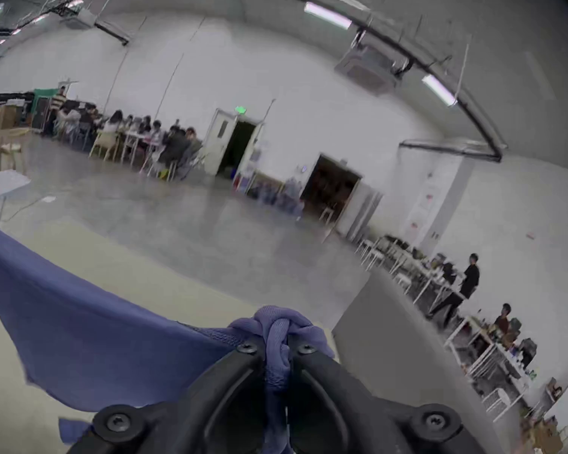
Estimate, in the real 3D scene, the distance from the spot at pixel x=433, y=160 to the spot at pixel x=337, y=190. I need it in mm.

4095 millimetres

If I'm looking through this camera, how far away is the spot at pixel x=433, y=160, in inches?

261.8 inches

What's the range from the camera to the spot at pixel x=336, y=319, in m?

2.334 metres

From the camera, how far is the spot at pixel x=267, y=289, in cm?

233.1 centimetres

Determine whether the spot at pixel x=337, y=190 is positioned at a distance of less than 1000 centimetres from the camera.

yes

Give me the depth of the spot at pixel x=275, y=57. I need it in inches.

209.9 inches

